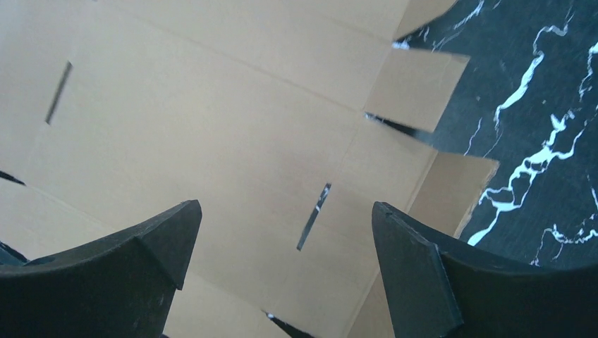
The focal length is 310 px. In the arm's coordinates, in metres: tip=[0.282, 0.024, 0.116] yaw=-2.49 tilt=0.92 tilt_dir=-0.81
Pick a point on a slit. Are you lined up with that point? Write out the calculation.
Slit: pixel (326, 186)
Where the gripper would land if lowered vertically: (305, 198)
Error right in the picture ≈ 0.017 m
Error up in the picture ≈ 0.008 m
Picture right, in the arm's axes = (cos(yaw), sin(yaw)) = (cos(-2.49), sin(-2.49)) = (-0.795, -0.606)
Picture up, in the arm's axes = (-sin(yaw), cos(yaw)) = (0.606, -0.795)
Move = error right · picture right + error up · picture up = 0.017 · (-0.795, -0.606) + 0.008 · (0.606, -0.795) = (-0.009, -0.017) m
New position = tip + move = (0.282, 0.024) + (-0.009, -0.017) = (0.273, 0.007) m
Distance to move = √((-0.009)² + (-0.017)²) = 0.019 m
Lined up (within 0.02 m)? 0.019 < 0.02, so yes
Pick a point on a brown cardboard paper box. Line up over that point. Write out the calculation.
Brown cardboard paper box: pixel (218, 94)
Where the gripper would land if lowered vertically: (305, 198)
Error right in the picture ≈ -0.072 m
Error up in the picture ≈ 0.087 m
Picture right, in the arm's axes = (cos(yaw), sin(yaw)) = (cos(-2.49), sin(-2.49)) = (-0.795, -0.606)
Picture up, in the arm's axes = (-sin(yaw), cos(yaw)) = (0.606, -0.795)
Move = error right · picture right + error up · picture up = -0.072 · (-0.795, -0.606) + 0.087 · (0.606, -0.795) = (0.110, -0.026) m
New position = tip + move = (0.282, 0.024) + (0.110, -0.026) = (0.392, -0.002) m
Distance to move = √(0.110² + (-0.026)²) = 0.113 m
Lined up to begin with (within 0.02 m)? 0.113 ≥ 0.02, so no
